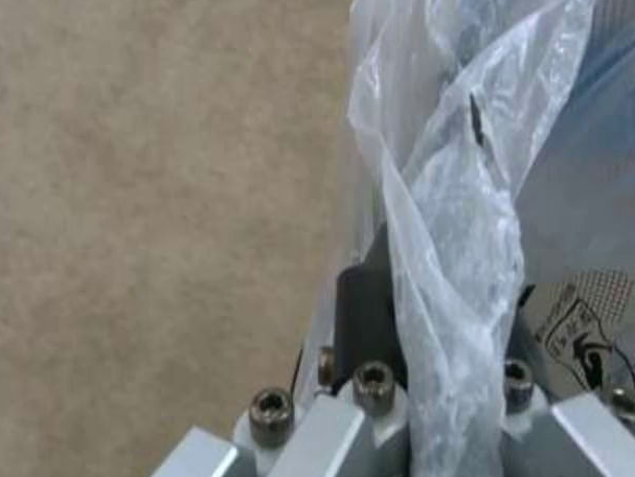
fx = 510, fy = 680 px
depth of the point at 44,351 (inches) = 18.1
sensor-to-point at 350,373 distance (inches) = 4.1
more remote of the point at 430,381 and the point at 36,204 = point at 36,204
the point at 321,208 depth (inches) = 20.4
depth to the point at 316,128 (inches) = 22.3
the point at 217,212 depth from viewpoint (inches) = 20.4
